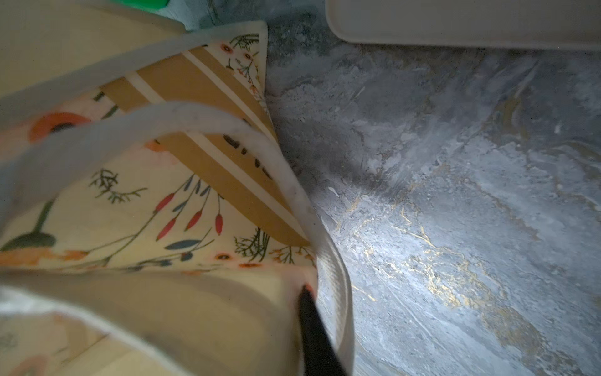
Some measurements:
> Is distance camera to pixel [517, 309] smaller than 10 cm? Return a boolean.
False
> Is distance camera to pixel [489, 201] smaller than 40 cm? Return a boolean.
True
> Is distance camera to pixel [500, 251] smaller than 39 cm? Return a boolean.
True
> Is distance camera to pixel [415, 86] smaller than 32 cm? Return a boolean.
True
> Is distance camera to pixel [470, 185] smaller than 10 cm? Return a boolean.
False
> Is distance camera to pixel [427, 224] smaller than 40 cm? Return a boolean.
True
